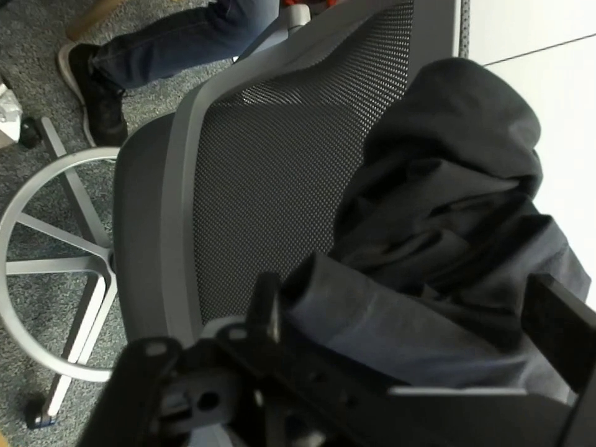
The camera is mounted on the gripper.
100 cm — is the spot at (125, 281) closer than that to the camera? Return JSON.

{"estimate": true}

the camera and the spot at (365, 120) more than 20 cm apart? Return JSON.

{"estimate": true}

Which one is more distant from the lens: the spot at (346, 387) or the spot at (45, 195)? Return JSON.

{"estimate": "spot at (45, 195)"}

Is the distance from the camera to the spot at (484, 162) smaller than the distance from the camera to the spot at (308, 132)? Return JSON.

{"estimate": true}

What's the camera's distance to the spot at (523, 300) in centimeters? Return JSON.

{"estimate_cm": 15.8}

